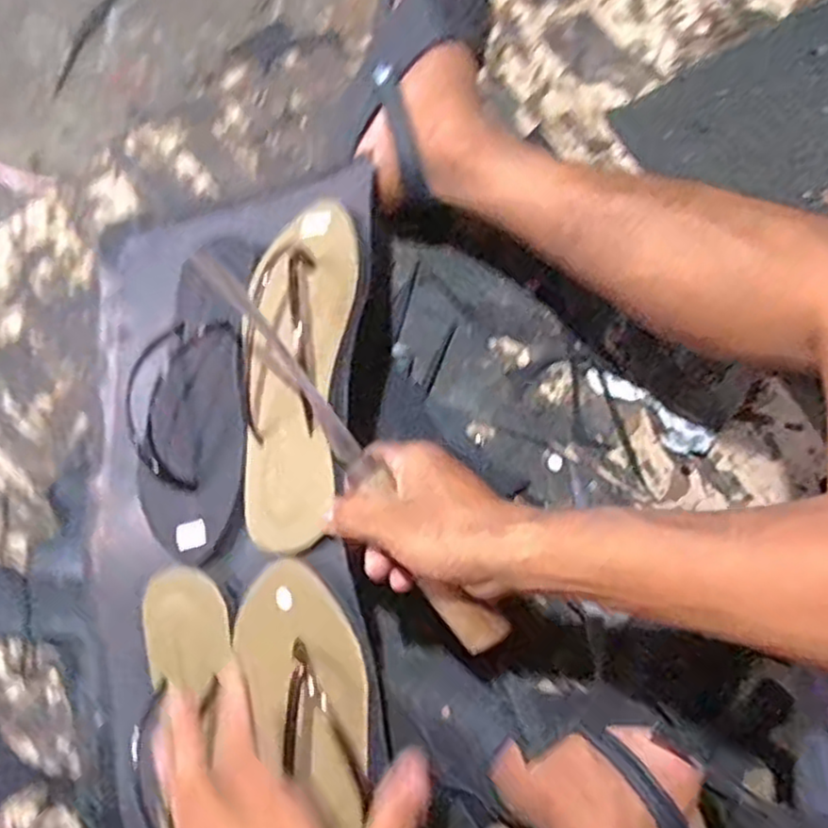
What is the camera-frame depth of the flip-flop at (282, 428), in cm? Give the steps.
Edge pixels: (322, 200), (271, 553)
Real size parallel to the image plane: about 24.9 cm
Apparent size = sqrt((322 - 271)^2 + (553 - 200)^2) = 357 px
Focal length: about 730 px
Distance = focal length * real size / apparent size = 730 * 24.9 / 357 = 50.9 cm
